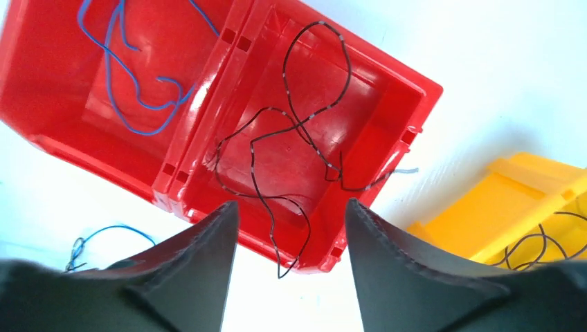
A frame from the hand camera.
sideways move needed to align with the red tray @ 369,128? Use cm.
right by 6 centimeters
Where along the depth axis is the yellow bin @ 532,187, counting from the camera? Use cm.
21 centimeters
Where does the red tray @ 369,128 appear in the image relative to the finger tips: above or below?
above
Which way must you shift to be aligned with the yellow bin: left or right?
right
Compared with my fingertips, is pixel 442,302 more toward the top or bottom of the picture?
bottom
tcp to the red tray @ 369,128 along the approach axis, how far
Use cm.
10 centimeters
